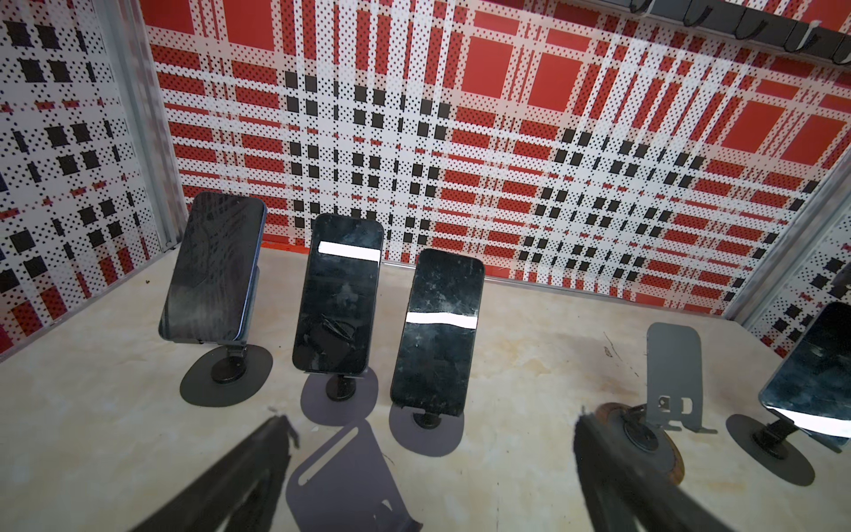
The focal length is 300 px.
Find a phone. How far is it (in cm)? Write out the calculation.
Pixel: (344, 259)
Endpoints: (302, 290), (375, 300)
Span in pixels = √((375 − 302)² + (300 − 290)²) = 74 px
Real span ≈ 7.2 cm
Depth = focal length × real span ÷ span in pixels = 300 × 7.2 ÷ 74 = 29.2 cm
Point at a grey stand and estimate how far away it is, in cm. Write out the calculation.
Pixel: (435, 442)
Endpoints: (389, 427), (462, 437)
Span in pixels = √((462 − 389)² + (437 − 427)²) = 74 px
Real span ≈ 7.8 cm
Depth = focal length × real span ÷ span in pixels = 300 × 7.8 ÷ 74 = 31.6 cm
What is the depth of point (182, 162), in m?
0.54
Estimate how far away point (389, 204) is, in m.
0.60
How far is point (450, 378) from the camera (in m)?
0.28
